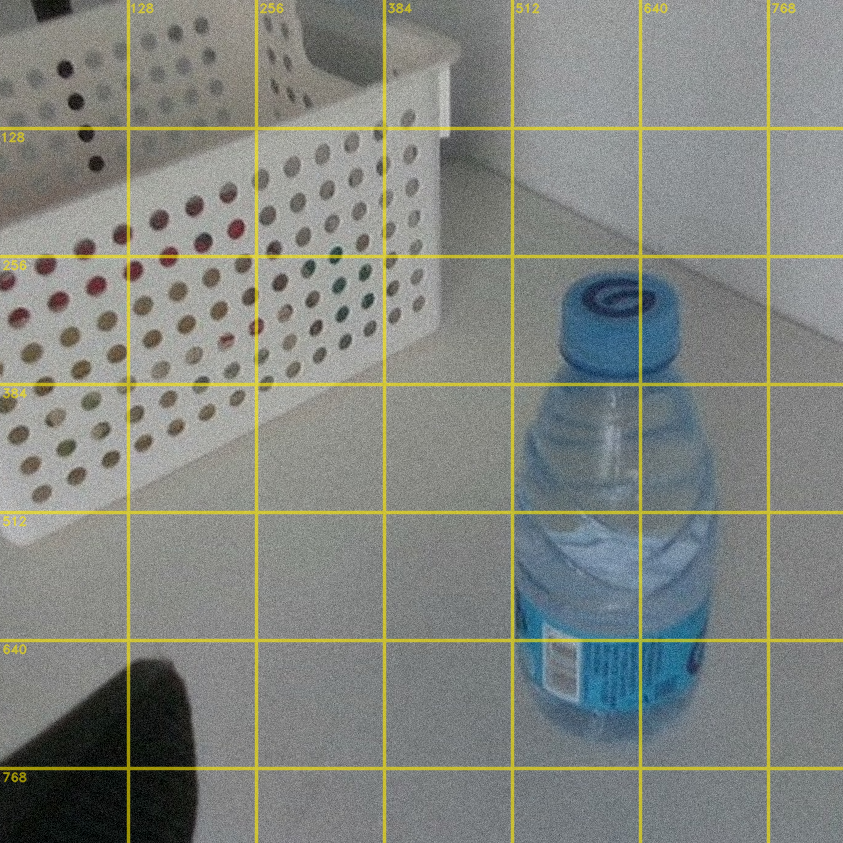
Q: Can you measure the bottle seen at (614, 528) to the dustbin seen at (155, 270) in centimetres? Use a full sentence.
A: Taking depth into account, the bottle seen at (614, 528) and the dustbin seen at (155, 270) are 22.9cm apart.
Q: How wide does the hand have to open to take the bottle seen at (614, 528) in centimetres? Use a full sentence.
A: The span of the bottle seen at (614, 528) from edge to edge is 5.9cm.
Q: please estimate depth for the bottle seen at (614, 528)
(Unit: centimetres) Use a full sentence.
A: By my estimate, the bottle seen at (614, 528) is 31.0cm from the camera.
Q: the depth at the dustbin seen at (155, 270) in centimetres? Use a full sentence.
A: Measured from the camera, the dustbin seen at (155, 270) is 43.9cm away.
